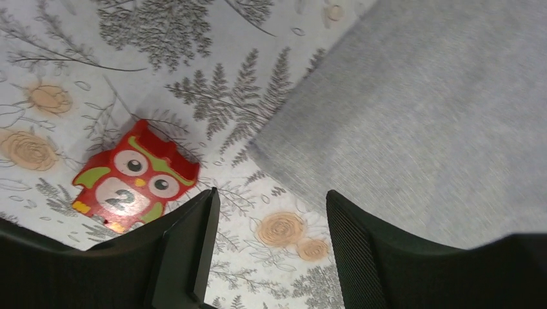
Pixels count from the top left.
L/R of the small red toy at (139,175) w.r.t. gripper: Left.
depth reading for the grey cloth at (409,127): 189 mm.
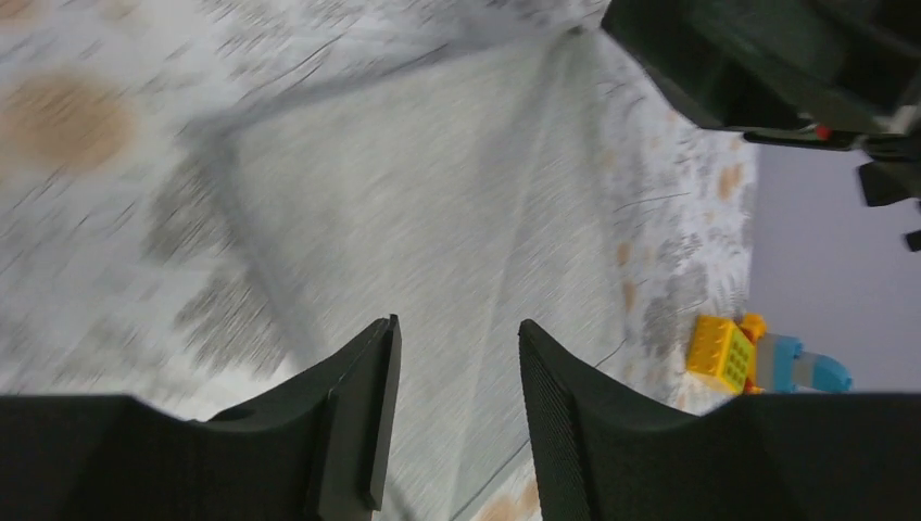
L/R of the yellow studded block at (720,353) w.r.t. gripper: Right.
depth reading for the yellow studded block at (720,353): 484 mm.
